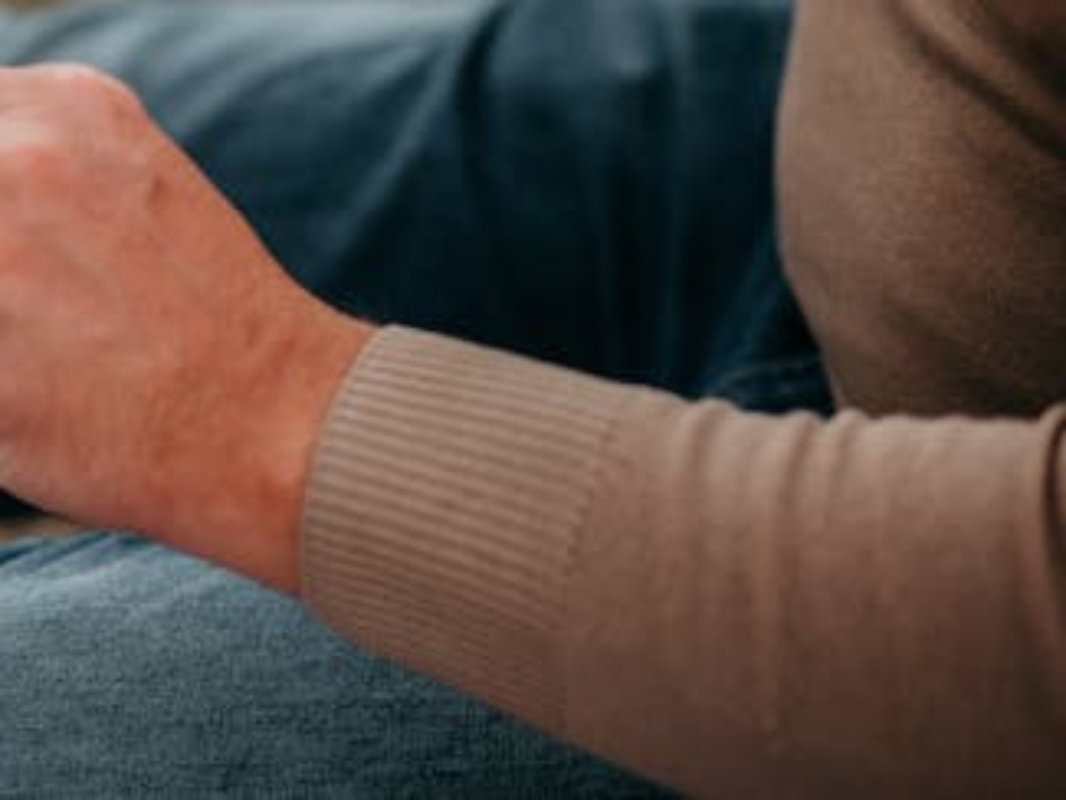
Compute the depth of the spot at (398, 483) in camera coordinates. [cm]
Around 96.9 centimeters.

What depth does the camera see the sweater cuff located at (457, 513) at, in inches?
Roughly 38.0 inches from the viewpoint.

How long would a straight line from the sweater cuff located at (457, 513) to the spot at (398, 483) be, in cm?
They're about 1.4 centimeters apart.

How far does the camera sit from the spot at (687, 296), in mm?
It's about 1307 millimeters away.

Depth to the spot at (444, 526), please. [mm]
The spot at (444, 526) sits about 966 millimeters away.

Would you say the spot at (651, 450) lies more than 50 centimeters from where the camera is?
yes

